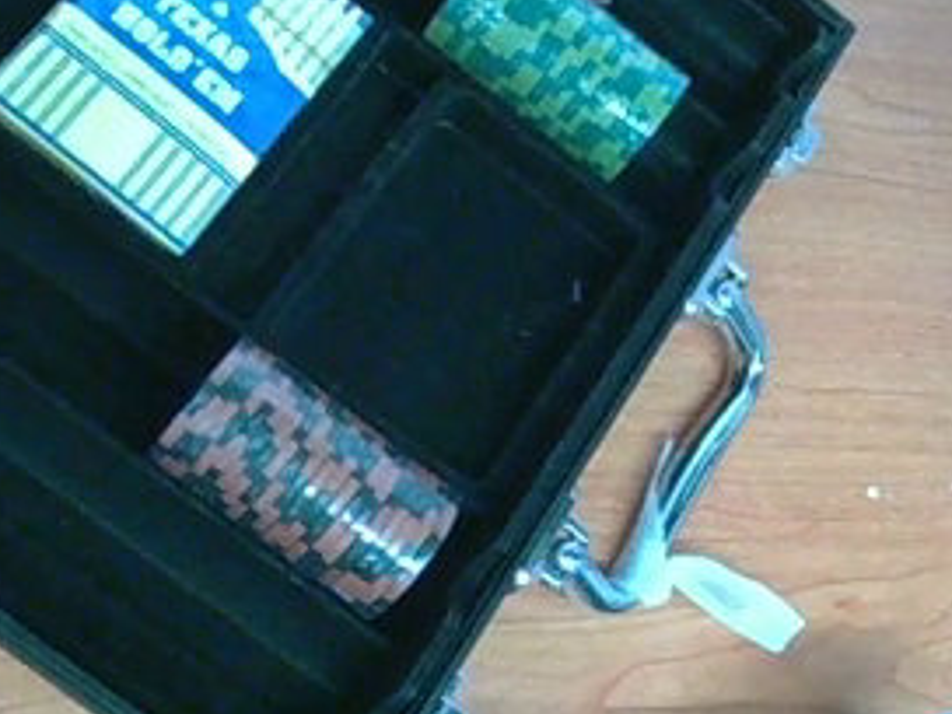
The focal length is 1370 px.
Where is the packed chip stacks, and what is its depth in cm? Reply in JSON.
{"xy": [544, 54], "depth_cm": 37.4}
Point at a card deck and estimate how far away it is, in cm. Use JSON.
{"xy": [169, 57], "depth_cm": 35.5}
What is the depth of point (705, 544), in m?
0.40
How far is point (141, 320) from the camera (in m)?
0.35
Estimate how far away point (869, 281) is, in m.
0.44
